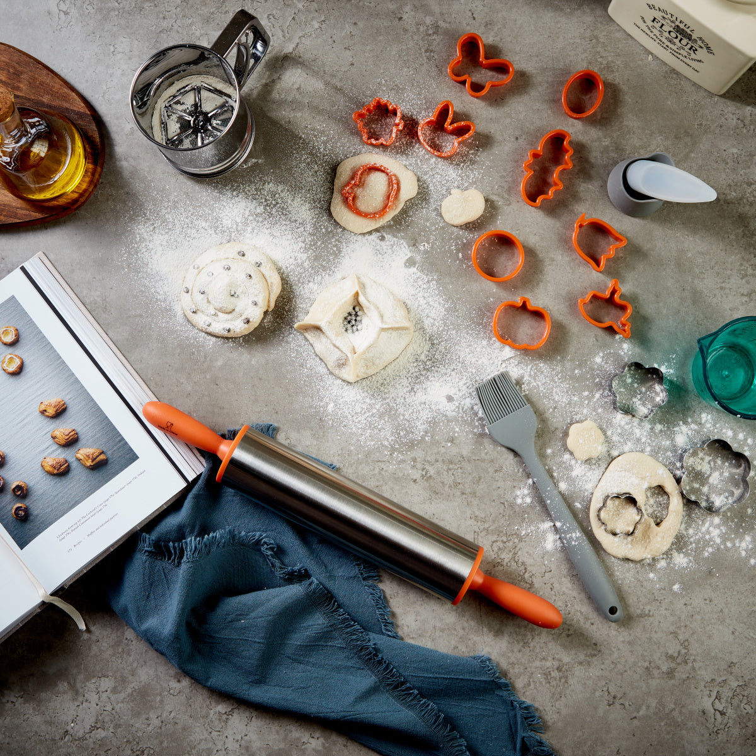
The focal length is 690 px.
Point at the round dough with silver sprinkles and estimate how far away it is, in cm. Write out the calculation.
Location: (230, 290)
Edges: (188, 320), (269, 258)
Size in pixels = √((269 − 188)² + (320 − 258)²) = 102 px
Physical size ≈ 8.5 cm
Depth = focal length × physical size / size in pixels = 690 × 8.5 / 102 = 57.5 cm
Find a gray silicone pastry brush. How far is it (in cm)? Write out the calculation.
Location: (521, 441)
Edges: (489, 379), (618, 620)
Size in pixels = √((618 − 489)² + (620 − 379)²) = 273 px
Physical size ≈ 22.2 cm
Depth = focal length × physical size / size in pixels = 690 × 22.2 / 273 = 56.1 cm
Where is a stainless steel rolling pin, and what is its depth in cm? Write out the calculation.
Location: (351, 516)
Edges: (145, 407), (559, 622)
Size in pixels = √((559 − 145)² + (622 − 407)²) = 466 px
Physical size ≈ 35.6 cm
Depth = focal length × physical size / size in pixels = 690 × 35.6 / 466 = 52.7 cm
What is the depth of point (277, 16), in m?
0.589
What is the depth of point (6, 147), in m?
0.527
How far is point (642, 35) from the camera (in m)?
0.582
